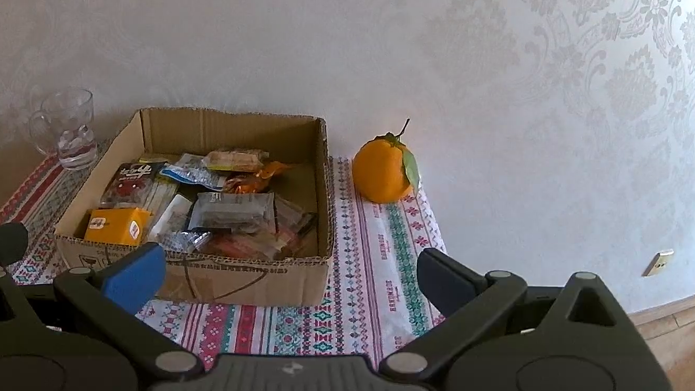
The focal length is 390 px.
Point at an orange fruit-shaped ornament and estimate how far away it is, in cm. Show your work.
Pixel: (385, 173)
Edges: (379, 136), (390, 202)
Size in the image = √((390 − 379)² + (202 − 136)²) = 67 px
Physical size ≈ 8.4 cm
Depth = focal length × physical size ÷ size in the image = 390 × 8.4 ÷ 67 = 48.9 cm
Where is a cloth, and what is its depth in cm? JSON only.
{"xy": [374, 308], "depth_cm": 35.1}
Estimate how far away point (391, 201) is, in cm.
48.9
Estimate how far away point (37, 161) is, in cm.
59.0
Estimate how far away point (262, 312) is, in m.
0.34
